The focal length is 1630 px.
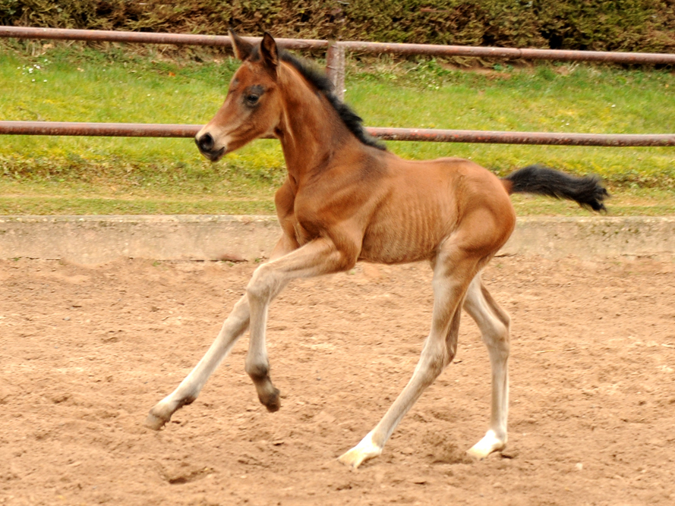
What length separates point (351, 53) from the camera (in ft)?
68.8

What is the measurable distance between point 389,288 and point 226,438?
4.79 metres

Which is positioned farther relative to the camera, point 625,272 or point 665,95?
point 665,95

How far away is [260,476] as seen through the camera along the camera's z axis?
6.60 m

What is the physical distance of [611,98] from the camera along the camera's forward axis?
21.7 meters

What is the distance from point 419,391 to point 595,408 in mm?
1279

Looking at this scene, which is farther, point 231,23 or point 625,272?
point 231,23

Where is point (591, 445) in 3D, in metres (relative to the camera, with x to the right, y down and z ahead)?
(1.15, 0.87, 7.38)

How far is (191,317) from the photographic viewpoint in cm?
1057

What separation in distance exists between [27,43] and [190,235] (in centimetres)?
867

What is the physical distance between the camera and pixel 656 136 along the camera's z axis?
47.4ft

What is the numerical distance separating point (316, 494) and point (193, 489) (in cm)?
47

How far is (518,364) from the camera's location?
942cm

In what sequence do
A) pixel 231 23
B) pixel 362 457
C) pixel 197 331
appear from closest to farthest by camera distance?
pixel 362 457 → pixel 197 331 → pixel 231 23

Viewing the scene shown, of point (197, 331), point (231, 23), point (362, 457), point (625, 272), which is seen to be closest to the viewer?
point (362, 457)

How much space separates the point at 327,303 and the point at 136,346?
216 centimetres

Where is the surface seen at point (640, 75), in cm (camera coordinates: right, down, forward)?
(434, -254, 2331)

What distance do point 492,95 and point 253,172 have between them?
6192mm

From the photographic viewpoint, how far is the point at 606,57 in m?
14.6

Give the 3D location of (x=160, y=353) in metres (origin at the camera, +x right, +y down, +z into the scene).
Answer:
(-1.01, 0.57, 9.32)

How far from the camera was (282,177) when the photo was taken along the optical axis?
15.7 metres

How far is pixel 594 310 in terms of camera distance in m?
11.3

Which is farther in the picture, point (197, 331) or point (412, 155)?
point (412, 155)
